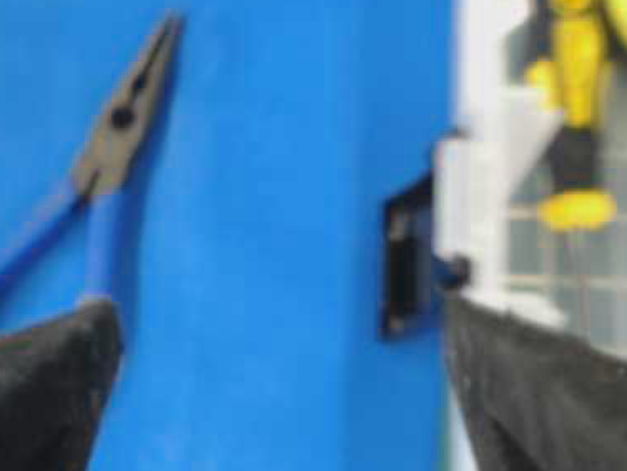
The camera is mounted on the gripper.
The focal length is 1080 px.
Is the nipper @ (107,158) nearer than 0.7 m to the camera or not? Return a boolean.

true

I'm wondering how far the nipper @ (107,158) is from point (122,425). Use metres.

~0.091 m

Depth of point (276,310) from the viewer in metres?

~0.356 m

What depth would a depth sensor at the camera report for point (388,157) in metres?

~0.374 m

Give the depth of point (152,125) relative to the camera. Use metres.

~0.378 m

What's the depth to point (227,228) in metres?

~0.366 m

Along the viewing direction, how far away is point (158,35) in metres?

~0.388 m

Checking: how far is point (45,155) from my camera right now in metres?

~0.376 m

